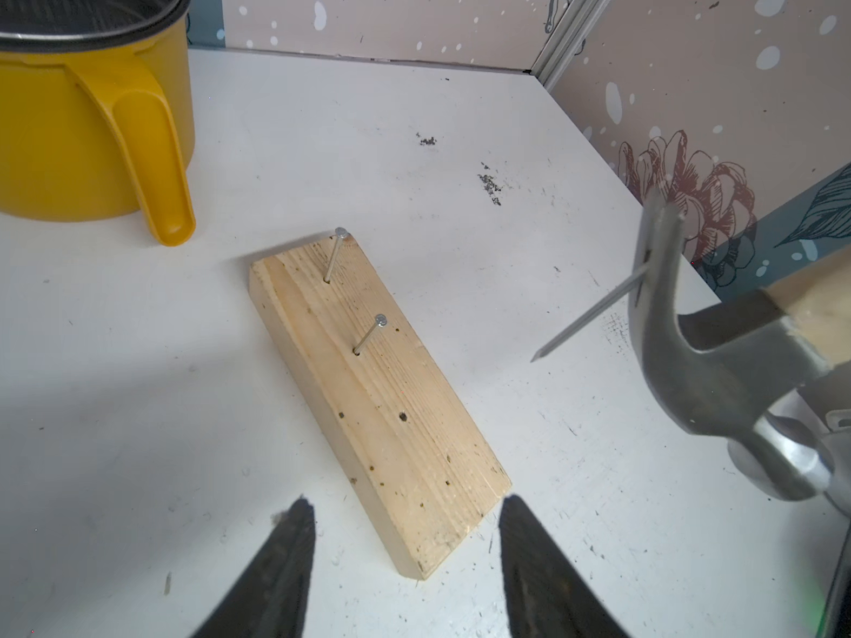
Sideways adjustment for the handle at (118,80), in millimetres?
136mm to the left, more or less.
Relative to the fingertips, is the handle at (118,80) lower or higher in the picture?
In the picture, the handle at (118,80) appears higher than the fingertips.
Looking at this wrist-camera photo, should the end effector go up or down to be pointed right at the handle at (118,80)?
Up in the wrist-cam view.
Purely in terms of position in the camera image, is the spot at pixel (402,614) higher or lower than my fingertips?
In the camera image, the spot at pixel (402,614) appears lower than the fingertips.
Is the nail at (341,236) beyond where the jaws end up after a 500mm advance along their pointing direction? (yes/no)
no
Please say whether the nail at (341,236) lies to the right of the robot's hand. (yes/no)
no
